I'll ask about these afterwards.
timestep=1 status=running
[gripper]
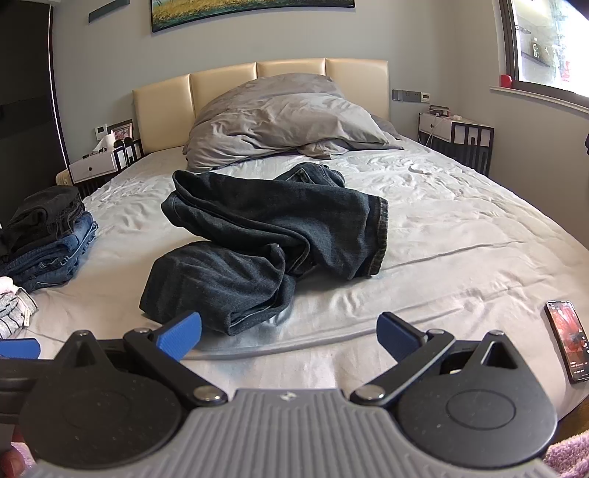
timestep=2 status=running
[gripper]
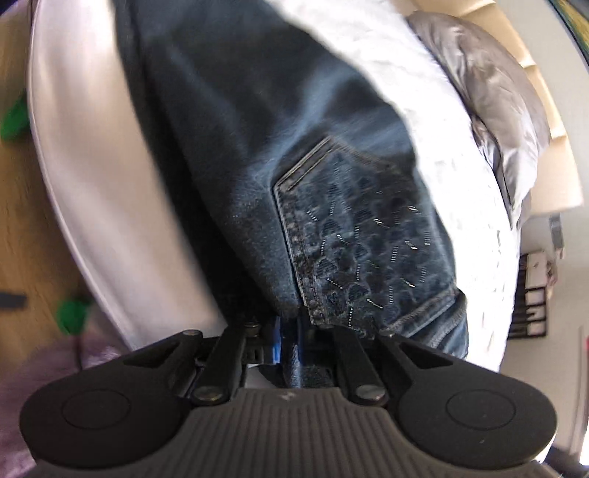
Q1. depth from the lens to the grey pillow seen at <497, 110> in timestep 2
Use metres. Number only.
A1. 0.8

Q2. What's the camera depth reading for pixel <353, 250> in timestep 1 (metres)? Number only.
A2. 0.4

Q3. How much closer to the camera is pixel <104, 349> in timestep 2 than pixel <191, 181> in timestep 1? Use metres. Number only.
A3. 0.3

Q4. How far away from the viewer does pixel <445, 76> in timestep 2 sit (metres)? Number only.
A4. 0.8

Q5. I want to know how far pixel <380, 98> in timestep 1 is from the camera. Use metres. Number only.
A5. 1.7

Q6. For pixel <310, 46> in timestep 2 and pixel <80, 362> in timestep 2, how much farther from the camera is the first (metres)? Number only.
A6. 0.1

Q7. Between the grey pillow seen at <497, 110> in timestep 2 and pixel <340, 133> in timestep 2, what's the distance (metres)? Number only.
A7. 1.0

